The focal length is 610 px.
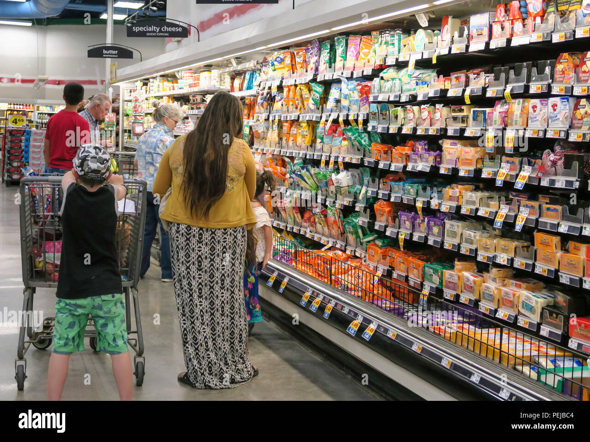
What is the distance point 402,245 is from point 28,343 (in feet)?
8.38

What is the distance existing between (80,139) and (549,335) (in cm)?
432

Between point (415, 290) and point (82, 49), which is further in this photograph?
point (82, 49)

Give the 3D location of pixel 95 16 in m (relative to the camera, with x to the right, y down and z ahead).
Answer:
(-7.48, -7.65, 22.94)

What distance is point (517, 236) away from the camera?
11.6 ft

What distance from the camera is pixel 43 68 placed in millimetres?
22314

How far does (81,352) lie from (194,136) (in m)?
1.75

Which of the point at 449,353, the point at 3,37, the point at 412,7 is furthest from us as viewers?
the point at 3,37

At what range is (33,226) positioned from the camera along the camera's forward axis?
3513 millimetres

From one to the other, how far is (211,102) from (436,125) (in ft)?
4.66

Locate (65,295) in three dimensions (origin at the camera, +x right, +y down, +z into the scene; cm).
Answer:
(-104, 34, 278)

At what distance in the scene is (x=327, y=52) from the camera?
16.3 feet

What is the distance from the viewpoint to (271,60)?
589 cm

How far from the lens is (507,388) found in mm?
2619

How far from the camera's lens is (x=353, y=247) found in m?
4.74

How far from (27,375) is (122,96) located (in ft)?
33.5

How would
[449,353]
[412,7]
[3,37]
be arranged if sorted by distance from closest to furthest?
[449,353] → [412,7] → [3,37]

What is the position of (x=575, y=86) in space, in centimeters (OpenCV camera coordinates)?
(138, -66, 300)

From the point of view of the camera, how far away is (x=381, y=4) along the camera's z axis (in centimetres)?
373

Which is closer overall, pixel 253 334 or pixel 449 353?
pixel 449 353

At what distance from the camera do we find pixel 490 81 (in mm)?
3476

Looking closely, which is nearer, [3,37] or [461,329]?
[461,329]

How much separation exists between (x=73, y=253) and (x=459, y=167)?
88.9 inches
